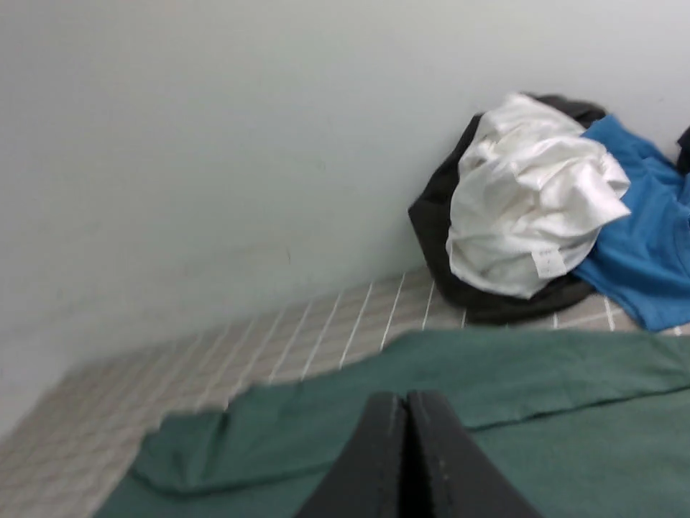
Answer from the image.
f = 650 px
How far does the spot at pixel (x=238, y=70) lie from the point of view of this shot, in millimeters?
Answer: 776 mm
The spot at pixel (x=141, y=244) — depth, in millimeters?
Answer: 952 mm
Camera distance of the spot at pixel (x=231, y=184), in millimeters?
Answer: 859 mm
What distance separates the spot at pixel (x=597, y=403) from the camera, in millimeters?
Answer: 469 mm
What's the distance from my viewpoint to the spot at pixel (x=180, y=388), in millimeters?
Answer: 846 mm
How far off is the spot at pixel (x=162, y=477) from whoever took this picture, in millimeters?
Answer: 650 mm
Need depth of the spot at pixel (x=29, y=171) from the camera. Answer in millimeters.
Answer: 929 mm
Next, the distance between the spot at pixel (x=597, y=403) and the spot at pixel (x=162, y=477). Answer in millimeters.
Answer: 421 mm
